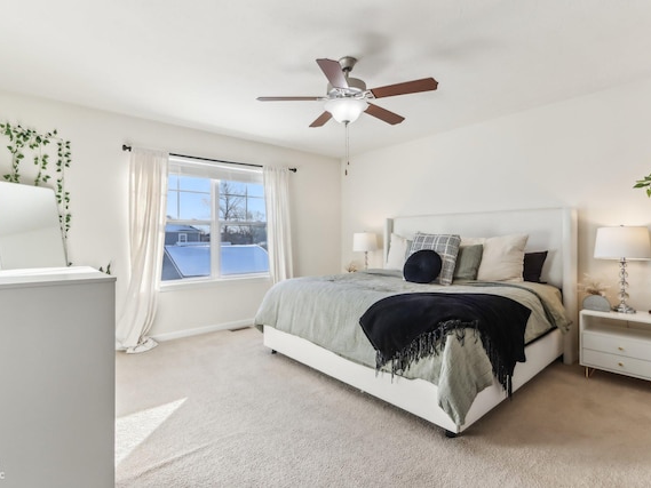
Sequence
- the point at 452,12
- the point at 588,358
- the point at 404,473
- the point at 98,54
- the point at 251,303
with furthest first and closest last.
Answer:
the point at 251,303 > the point at 588,358 > the point at 98,54 > the point at 452,12 > the point at 404,473

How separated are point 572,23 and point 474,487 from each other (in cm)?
260

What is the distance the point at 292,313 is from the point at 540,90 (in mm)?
2913

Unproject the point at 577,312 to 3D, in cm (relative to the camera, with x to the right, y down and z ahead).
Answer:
(228, 63, 314)

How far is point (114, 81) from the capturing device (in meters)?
2.73

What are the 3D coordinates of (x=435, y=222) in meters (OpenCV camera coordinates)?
(1.34, -0.26, 4.21)

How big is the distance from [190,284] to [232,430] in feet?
7.57

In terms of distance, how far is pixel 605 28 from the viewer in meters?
2.12

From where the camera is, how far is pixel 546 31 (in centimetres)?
214

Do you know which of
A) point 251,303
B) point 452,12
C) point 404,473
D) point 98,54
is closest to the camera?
point 404,473

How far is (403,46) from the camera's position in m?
2.28

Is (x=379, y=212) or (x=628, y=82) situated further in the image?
(x=379, y=212)

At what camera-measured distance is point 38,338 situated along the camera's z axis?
1.08 meters

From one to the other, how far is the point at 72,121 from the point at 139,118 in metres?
0.60

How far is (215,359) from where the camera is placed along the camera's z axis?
314 cm

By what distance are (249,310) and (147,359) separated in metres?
1.48

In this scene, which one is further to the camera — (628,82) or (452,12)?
(628,82)

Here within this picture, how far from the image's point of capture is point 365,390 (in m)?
2.32

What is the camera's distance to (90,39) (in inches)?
84.8

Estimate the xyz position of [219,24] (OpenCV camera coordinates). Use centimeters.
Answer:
(-64, -132, 203)

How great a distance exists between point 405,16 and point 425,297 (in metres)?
1.71

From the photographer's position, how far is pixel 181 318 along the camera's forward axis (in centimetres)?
388

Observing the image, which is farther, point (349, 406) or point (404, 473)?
point (349, 406)
